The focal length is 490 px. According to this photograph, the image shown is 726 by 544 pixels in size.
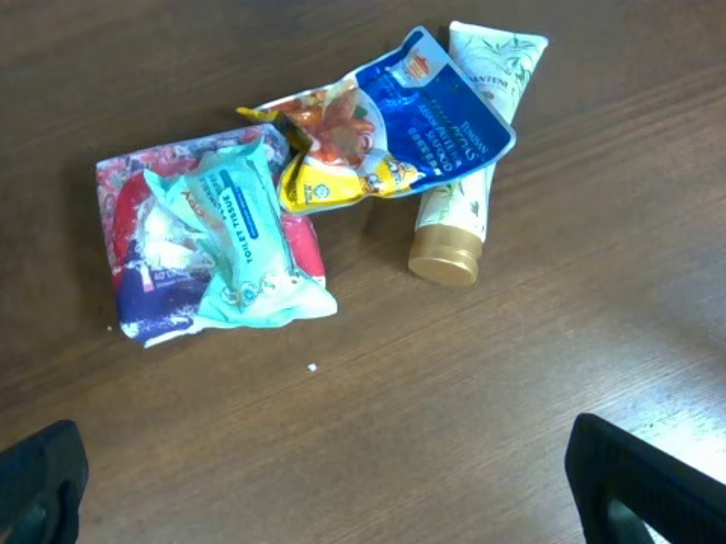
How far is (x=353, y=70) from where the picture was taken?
400mm

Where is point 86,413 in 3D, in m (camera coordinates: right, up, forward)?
(-0.196, -0.100, 0.333)

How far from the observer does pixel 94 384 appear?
0.337 m

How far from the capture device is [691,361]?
0.375 metres

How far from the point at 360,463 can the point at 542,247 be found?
20.9 cm

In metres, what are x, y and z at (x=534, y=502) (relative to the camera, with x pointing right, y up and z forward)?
(0.119, -0.160, 0.347)

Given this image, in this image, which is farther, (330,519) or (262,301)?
(330,519)

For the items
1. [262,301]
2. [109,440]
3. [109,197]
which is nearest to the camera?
[262,301]

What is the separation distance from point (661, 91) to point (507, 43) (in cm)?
13.8

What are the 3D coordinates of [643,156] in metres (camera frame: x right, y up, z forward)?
(0.222, 0.092, 0.404)

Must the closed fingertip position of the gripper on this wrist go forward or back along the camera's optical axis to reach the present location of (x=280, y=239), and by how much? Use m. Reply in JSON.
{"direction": "forward", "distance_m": 0.178}

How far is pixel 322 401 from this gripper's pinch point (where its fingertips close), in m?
0.261

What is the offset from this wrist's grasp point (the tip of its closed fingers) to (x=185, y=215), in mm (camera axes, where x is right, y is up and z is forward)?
(-99, 68, 192)

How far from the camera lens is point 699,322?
0.381 metres

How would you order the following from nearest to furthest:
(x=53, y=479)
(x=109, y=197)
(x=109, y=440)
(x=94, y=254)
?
(x=53, y=479)
(x=109, y=197)
(x=109, y=440)
(x=94, y=254)

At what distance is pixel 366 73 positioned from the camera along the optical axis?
385 millimetres

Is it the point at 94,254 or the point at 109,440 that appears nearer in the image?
the point at 109,440

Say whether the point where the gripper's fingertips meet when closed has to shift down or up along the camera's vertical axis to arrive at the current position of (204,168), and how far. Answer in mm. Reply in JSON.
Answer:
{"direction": "up", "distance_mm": 95}

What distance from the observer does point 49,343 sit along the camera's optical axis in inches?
13.37

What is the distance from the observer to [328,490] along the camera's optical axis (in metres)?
0.337

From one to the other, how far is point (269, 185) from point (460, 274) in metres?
0.141

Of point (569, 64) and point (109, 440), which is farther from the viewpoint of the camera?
point (569, 64)

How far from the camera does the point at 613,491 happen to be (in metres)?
0.083

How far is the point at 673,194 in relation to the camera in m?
0.399

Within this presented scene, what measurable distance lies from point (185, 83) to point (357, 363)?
26.1 centimetres

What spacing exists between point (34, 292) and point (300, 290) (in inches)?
8.65

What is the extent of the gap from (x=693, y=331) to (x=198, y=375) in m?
0.366
